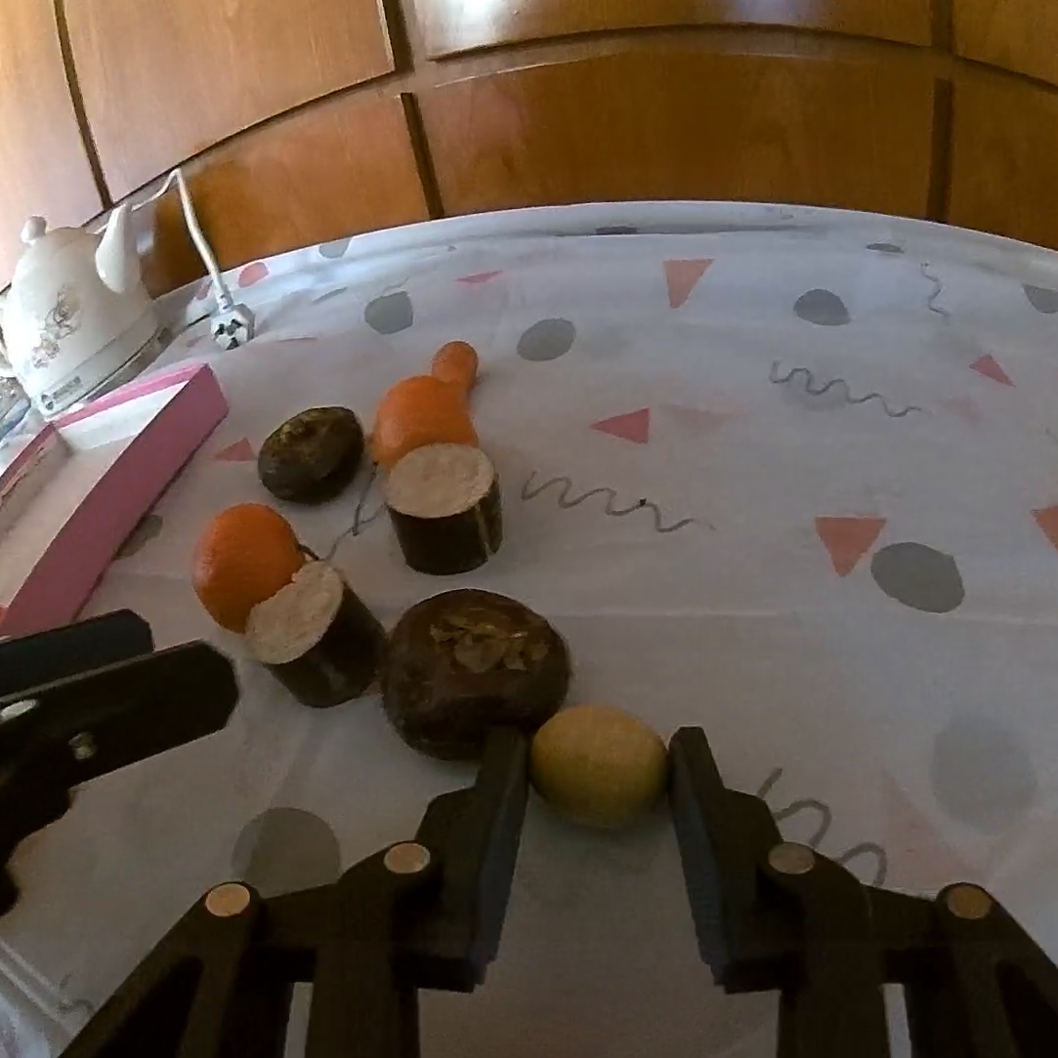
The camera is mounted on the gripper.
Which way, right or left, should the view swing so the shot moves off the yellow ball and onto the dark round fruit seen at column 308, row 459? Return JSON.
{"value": "left"}
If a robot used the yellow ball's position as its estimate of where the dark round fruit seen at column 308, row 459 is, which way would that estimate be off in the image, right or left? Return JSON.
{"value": "right"}
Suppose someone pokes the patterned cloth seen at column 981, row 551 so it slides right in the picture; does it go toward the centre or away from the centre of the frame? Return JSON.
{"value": "away from the centre"}
